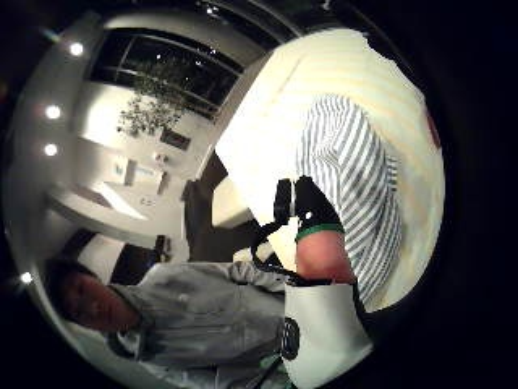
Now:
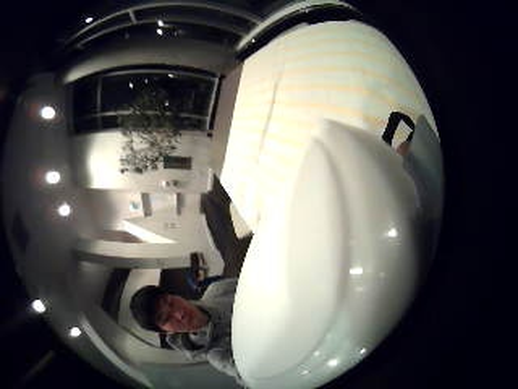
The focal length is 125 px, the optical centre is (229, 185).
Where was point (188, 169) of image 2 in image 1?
[183, 150]
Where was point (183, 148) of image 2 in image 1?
[186, 127]
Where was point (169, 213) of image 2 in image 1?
[149, 189]
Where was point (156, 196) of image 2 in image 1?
[142, 168]
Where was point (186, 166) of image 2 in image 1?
[183, 146]
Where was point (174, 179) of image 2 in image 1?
[166, 154]
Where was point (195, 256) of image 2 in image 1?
[161, 239]
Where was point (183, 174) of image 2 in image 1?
[177, 153]
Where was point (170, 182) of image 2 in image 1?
[161, 156]
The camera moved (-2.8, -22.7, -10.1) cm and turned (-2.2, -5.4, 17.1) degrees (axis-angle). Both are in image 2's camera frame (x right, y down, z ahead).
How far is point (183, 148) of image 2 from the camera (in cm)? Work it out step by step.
In image 1: (186, 127)
Lens distortion: too large to triangulate
Estimated depth: about 272.5 cm
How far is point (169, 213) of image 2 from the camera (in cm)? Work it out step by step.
In image 1: (149, 189)
Lens distortion: too large to triangulate
Estimated depth: about 352.8 cm
